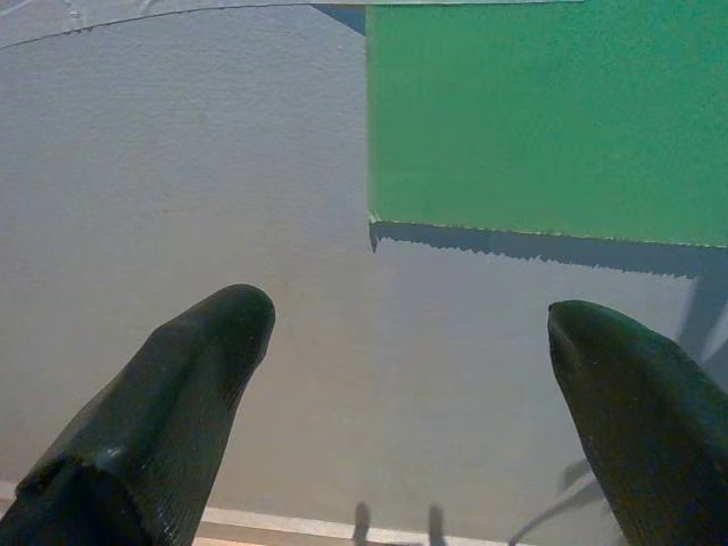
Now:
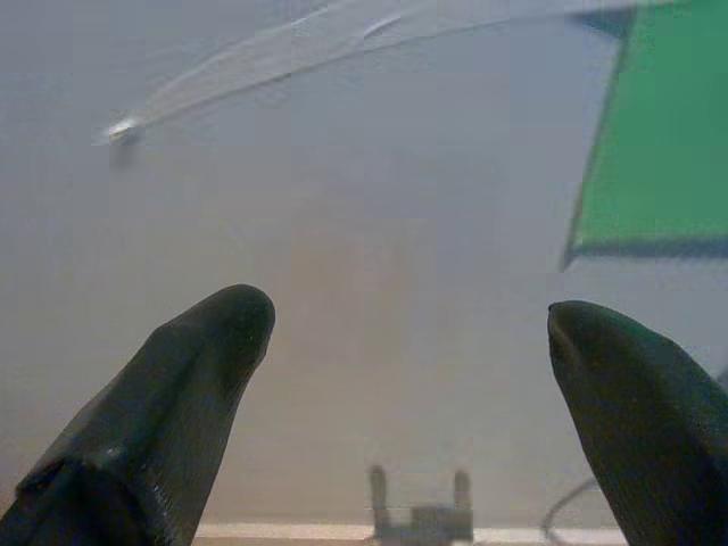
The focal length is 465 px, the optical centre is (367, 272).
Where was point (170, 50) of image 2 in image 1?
out of view
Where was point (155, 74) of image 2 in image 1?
out of view
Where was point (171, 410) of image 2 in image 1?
on the gripper
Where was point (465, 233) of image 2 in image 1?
[292, 230]
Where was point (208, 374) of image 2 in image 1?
on the gripper
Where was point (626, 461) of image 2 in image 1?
on the gripper
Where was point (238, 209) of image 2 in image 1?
[56, 188]
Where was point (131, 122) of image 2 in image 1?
out of view
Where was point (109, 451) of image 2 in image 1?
on the gripper
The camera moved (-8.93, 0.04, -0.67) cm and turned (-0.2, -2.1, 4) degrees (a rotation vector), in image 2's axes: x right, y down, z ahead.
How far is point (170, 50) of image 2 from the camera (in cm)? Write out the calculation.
Match in image 1: out of view, so can't triangulate
Depth ≈ 19.3 cm
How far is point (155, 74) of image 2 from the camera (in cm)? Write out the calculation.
Match in image 1: out of view, so can't triangulate
Depth ≈ 20.1 cm
